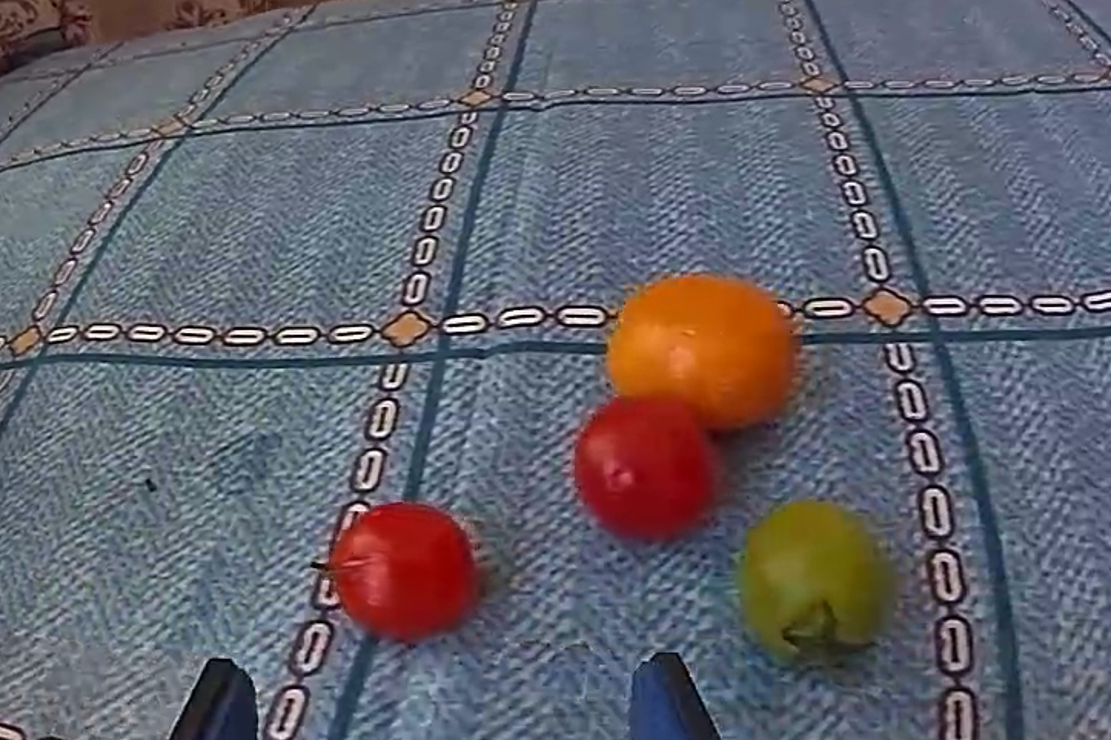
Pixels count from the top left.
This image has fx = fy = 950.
For grasp planning: is the width of the red tomato at (x=644, y=459) less than 1.4 cm? Answer yes or no.
No
Relative to the photo, should the green fruit at (x=815, y=578) be pushed down or up so it arrives at the red tomato at (x=644, y=459)?
Up
right or left: to end up in the horizontal centre of the frame, which way does the green fruit at (x=815, y=578) move?
Left
Find the green fruit at (x=815, y=578) in the image. Is the red tomato at (x=644, y=459) to the right or left of it?
Left
